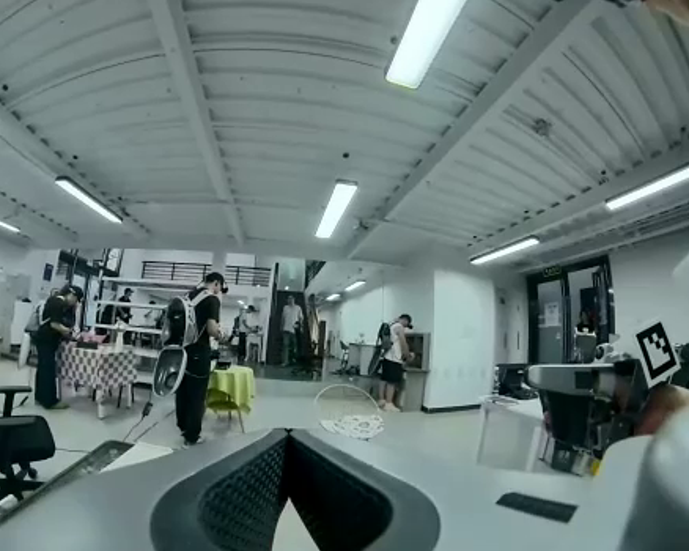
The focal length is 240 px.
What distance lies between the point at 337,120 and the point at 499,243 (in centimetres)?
321.7

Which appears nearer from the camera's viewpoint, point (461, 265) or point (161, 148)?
point (161, 148)

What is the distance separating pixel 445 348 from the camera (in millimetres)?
3887

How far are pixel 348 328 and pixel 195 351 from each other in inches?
140.11

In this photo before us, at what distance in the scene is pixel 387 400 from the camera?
3.704m

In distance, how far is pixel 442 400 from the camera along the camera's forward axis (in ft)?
11.981

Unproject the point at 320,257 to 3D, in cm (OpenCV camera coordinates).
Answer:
(-45.4, -34.9, 453.4)

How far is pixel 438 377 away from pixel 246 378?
3089mm

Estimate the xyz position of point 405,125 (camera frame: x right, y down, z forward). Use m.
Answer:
(0.542, -1.264, 1.924)

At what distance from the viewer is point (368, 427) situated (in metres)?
1.601

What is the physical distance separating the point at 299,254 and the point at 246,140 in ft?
8.519

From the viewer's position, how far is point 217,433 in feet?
6.226

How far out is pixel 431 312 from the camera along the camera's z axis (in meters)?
4.028

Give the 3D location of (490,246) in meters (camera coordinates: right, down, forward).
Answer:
(2.490, -0.543, 3.976)

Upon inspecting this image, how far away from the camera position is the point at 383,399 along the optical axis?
3.764 meters

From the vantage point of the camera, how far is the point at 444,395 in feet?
12.076

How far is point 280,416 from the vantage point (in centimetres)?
275.4

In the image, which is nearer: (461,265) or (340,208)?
(340,208)

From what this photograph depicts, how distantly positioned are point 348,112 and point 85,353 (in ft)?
11.394

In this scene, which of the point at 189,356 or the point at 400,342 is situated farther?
the point at 400,342

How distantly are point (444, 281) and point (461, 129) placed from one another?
280.1cm
